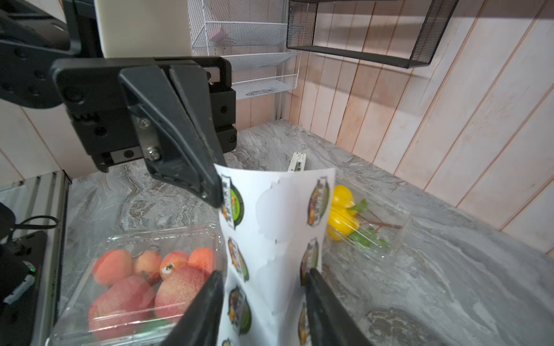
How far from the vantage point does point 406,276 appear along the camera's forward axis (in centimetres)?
31.9

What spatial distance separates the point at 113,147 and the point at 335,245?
356 mm

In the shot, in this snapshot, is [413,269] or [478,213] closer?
[413,269]

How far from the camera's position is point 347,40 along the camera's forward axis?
1.829 feet

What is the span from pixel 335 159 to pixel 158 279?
52.1cm

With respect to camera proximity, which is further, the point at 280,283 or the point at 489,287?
the point at 489,287

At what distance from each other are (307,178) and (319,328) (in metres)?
0.056

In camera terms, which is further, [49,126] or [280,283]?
[49,126]

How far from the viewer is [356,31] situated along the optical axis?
53.3 centimetres

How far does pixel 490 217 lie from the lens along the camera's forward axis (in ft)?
1.399

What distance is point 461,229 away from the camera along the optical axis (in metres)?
0.396

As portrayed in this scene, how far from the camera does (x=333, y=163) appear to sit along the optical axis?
57.7 cm

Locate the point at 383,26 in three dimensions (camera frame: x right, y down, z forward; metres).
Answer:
(0.294, -0.336, 0.481)

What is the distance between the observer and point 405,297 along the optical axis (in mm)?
293

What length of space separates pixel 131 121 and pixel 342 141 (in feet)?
2.131

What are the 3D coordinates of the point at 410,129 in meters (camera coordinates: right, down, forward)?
(0.373, -0.100, 0.497)

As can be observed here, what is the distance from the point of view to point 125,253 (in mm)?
270
